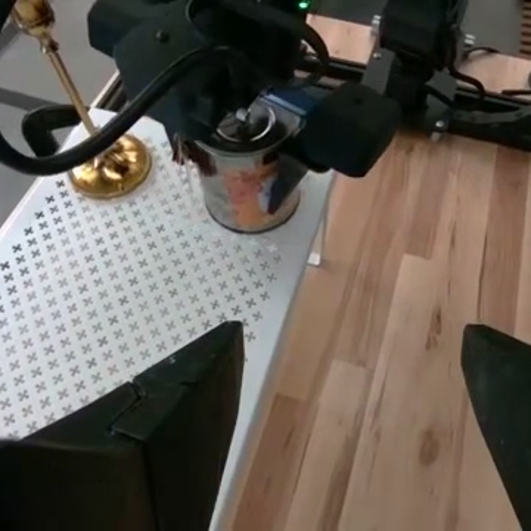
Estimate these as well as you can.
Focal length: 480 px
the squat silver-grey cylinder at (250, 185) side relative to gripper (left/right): left
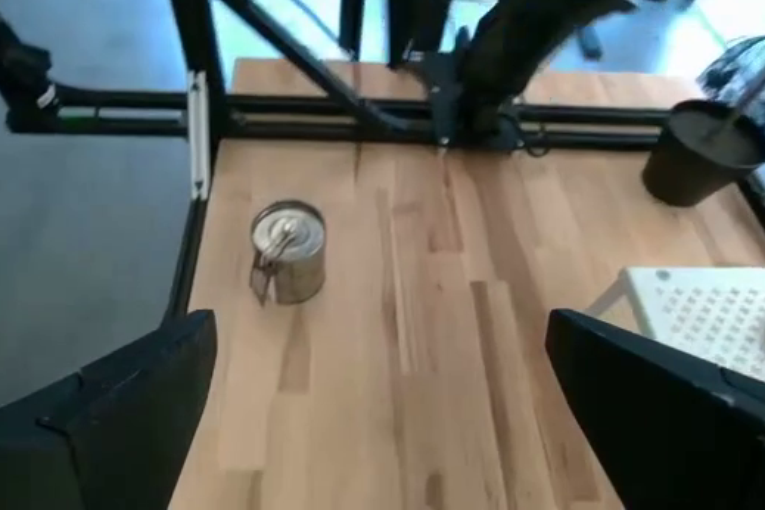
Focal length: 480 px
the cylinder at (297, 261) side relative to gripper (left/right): left
